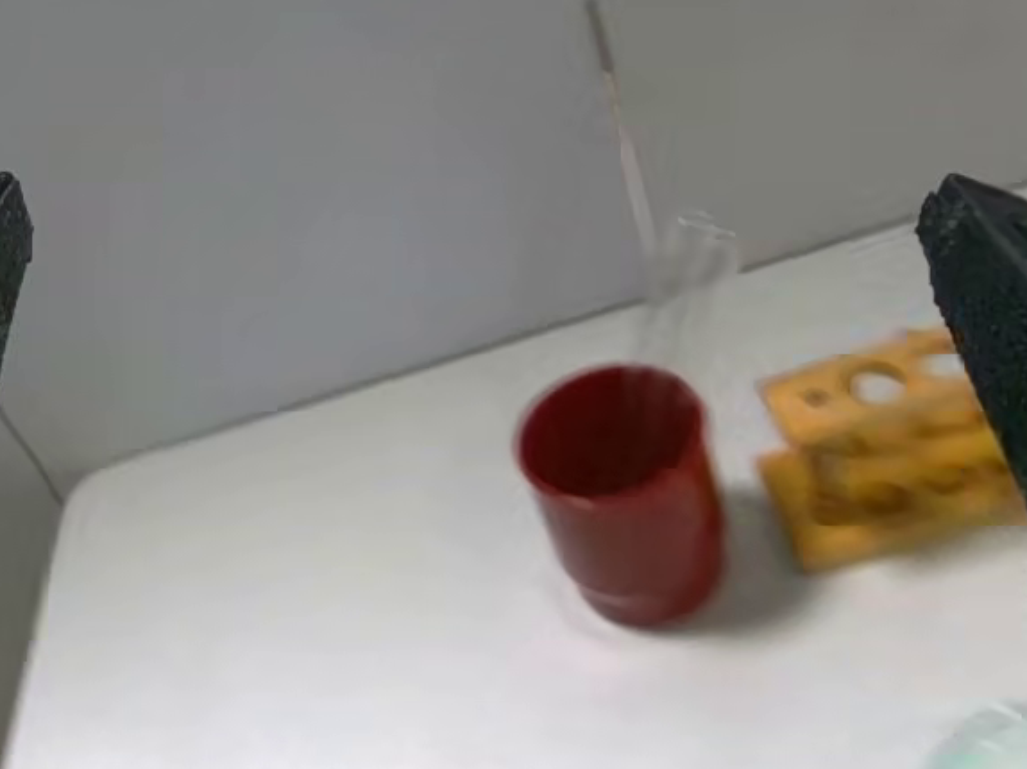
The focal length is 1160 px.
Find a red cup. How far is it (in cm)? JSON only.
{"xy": [611, 447], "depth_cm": 53.5}
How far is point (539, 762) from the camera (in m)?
0.47
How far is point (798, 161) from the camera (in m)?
0.64
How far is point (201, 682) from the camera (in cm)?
56.9
